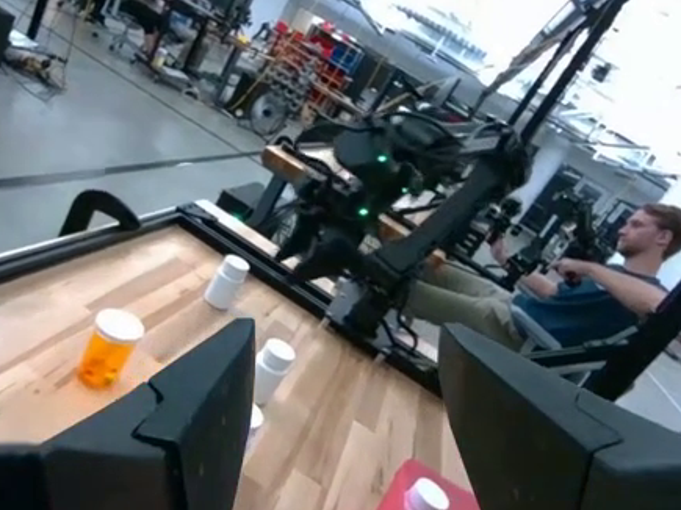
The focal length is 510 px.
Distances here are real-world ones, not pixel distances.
How far is pixel 652,7 to pixel 580,94? Reply in plain English.

approx 85 cm

What's the distance from my viewpoint to pixel 470,388? Reply in plain English.

About 9 cm.

Tell me how much more distant pixel 647,152 is than pixel 368,373. Reply in plain English.

It's 399 cm farther away.

Is pixel 669,379 further back in the scene than pixel 298,268? Reply YES or NO.

YES

How far from pixel 368,373 is pixel 647,152? Reply in plain English.

~497 cm

Measure the straight-line distance from pixel 669,379 to pixel 470,388. Reply in plain English.

I get 590 cm.

How far from the camera would you say pixel 580,94 is? Reply in plain English.

488 cm from the camera.

i need the depth for pixel 652,7
Reply in plain English.

That's 451 cm.

